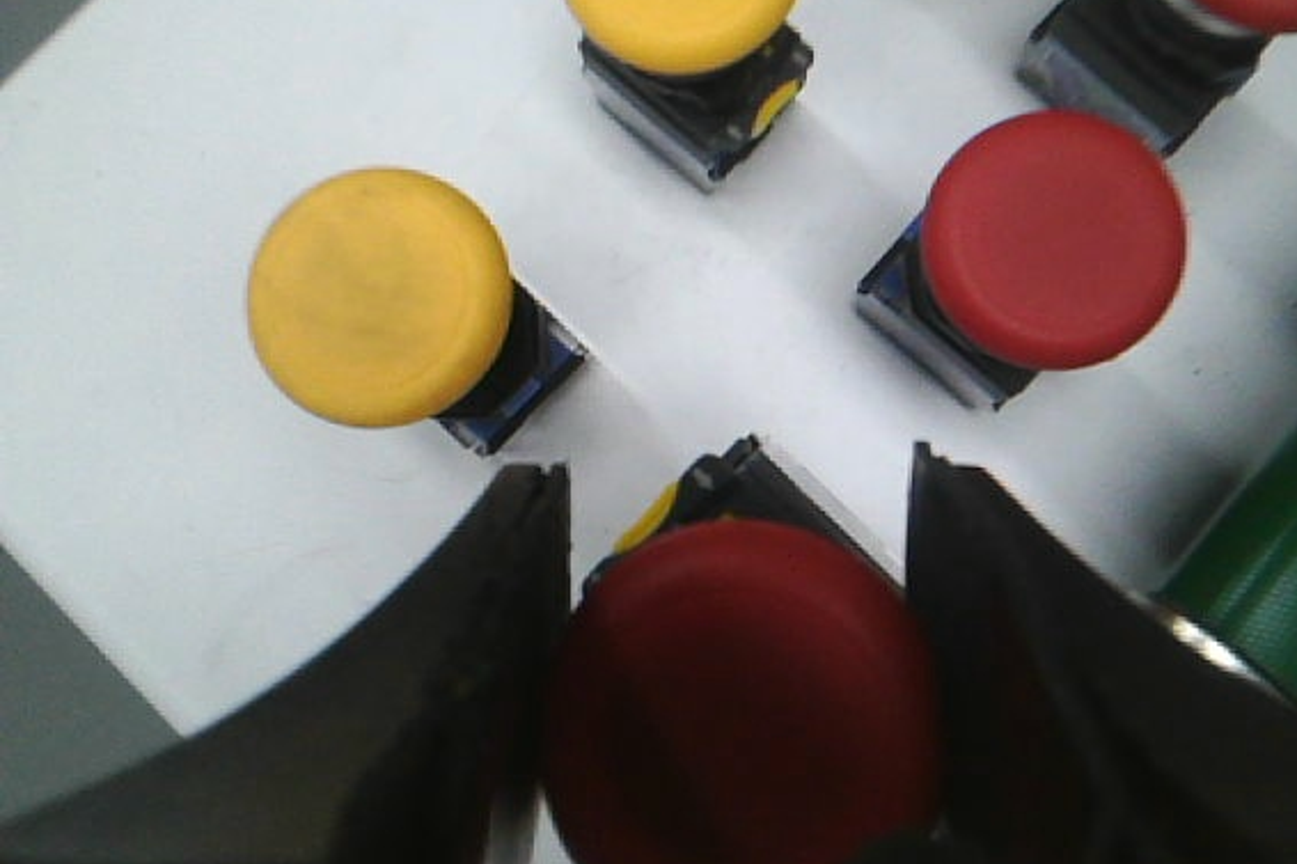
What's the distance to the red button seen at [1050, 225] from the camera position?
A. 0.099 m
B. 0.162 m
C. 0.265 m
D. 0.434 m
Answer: B. 0.162 m
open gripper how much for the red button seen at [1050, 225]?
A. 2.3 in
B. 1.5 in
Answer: B. 1.5 in
